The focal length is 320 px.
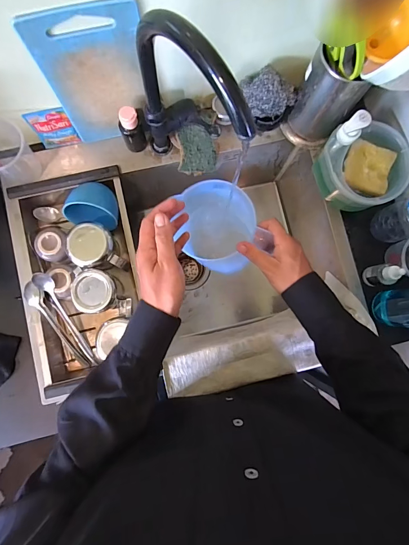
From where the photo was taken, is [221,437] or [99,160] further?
[99,160]

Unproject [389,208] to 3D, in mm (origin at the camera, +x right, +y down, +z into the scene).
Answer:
(316, -110, 548)

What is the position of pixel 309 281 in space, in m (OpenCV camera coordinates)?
(0.151, 0.013, 0.464)

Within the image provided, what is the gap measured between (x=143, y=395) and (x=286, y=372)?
0.295 meters

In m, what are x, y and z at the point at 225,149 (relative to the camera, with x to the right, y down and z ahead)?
(0.039, -0.236, 0.616)

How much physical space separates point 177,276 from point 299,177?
0.443 meters

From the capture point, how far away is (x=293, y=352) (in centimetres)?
57.6

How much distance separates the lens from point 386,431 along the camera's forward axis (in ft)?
1.159

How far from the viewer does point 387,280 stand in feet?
1.786

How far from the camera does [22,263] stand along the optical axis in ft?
1.901

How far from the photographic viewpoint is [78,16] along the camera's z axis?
1.242 ft

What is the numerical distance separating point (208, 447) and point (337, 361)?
20.2 centimetres

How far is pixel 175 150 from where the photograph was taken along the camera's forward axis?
604mm

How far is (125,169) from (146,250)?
0.270 m

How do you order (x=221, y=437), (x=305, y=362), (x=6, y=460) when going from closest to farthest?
(x=221, y=437) → (x=305, y=362) → (x=6, y=460)

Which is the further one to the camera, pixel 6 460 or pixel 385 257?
pixel 6 460

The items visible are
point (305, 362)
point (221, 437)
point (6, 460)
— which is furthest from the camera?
point (6, 460)

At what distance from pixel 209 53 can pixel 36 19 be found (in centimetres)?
23.6

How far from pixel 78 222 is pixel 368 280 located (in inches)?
21.24

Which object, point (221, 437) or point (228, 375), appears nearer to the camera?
point (221, 437)

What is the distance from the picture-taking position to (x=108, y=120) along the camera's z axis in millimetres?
555

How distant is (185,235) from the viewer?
482mm

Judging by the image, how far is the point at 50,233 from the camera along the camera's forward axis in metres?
0.570
